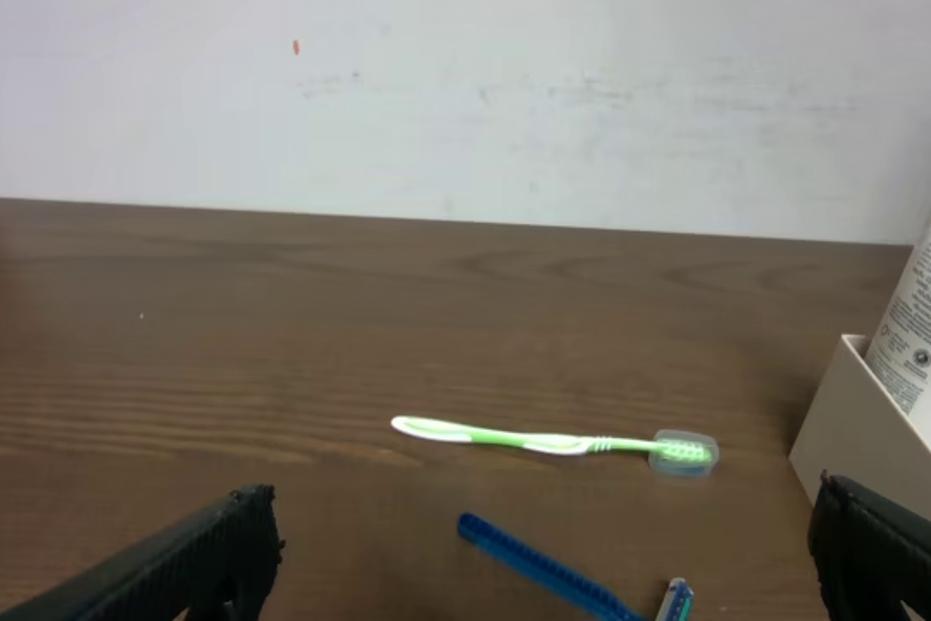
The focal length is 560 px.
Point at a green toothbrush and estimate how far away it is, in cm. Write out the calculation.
Pixel: (685, 454)
Endpoints: (396, 417), (717, 457)
Apparent size = √((717 − 396)² + (457 − 417)²) = 323 px
Physical size ≈ 19.3 cm
Depth = focal length × physical size / apparent size = 560 × 19.3 / 323 = 33.5 cm
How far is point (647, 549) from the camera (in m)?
0.28
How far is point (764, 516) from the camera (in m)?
0.30
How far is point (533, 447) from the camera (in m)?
0.33
